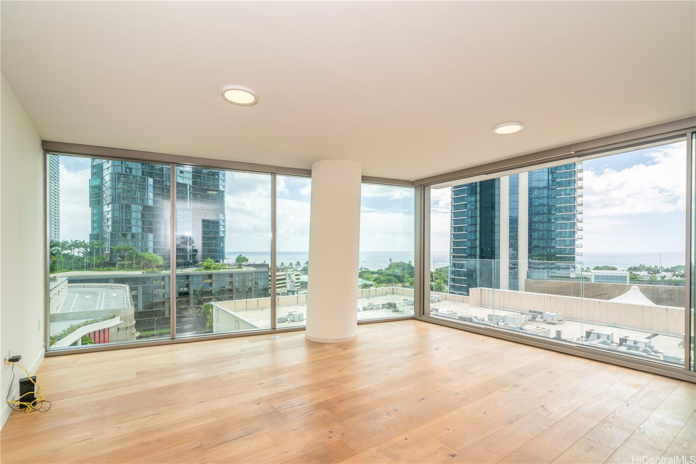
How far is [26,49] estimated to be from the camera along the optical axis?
81.0 inches

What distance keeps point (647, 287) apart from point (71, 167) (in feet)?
21.3

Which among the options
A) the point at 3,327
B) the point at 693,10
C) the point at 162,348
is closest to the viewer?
the point at 693,10

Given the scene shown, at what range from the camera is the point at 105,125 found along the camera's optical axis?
11.0ft

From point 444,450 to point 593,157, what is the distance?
3.63 m

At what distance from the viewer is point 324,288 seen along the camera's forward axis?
15.2ft

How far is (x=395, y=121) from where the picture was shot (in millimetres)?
3193

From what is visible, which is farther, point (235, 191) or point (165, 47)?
point (235, 191)

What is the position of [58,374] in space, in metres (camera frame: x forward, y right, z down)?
(3.35, -2.77, 1.37)

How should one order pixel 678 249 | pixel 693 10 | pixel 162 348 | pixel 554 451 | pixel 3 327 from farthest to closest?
pixel 162 348 > pixel 678 249 > pixel 3 327 > pixel 554 451 > pixel 693 10

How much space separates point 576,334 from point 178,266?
4.99 m

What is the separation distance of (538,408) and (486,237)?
3048 millimetres

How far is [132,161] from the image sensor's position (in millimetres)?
4340

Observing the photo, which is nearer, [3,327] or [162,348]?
[3,327]

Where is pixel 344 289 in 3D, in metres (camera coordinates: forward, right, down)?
(4.65, -0.04, 0.76)

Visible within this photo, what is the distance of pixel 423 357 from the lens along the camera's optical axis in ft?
12.8

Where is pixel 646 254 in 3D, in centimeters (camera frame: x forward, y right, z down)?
(364, 311, 24)

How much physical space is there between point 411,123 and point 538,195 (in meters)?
2.47

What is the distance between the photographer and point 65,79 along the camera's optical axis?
2.41 meters

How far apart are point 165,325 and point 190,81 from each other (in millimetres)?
3267

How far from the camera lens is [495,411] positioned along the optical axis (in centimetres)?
262

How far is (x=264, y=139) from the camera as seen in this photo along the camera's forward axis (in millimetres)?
3789

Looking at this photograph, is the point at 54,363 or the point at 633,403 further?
the point at 54,363
